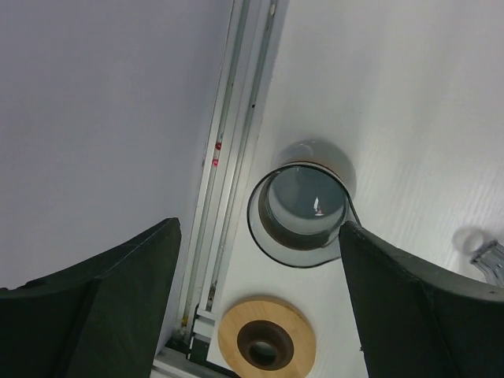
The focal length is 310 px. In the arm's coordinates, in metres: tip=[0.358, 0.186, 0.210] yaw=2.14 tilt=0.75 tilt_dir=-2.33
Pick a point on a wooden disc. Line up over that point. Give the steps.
Wooden disc: at (266, 338)
Spot straight below the gripper: (298, 183)
Gap right in the picture ~ -0.034 m
Gap up in the picture ~ -0.181 m
Picture right, in the arm's axes = (cos(yaw), sin(yaw)) = (cos(2.14), sin(2.14)) = (-0.539, 0.842)
Picture up, in the arm's axes = (-sin(yaw), cos(yaw)) = (-0.842, -0.539)
Move = gap right * picture right + gap up * picture up = -0.034 * (-0.539, 0.842) + (-0.181) * (-0.842, -0.539) = (0.171, 0.069) m
Target = tip + move = (0.358, 0.186) + (0.171, 0.069) = (0.529, 0.255) m
Length of the move = sqrt(0.171**2 + 0.069**2) = 0.184 m
Already lined up (within 0.02 m)? 0.184 >= 0.02, so no
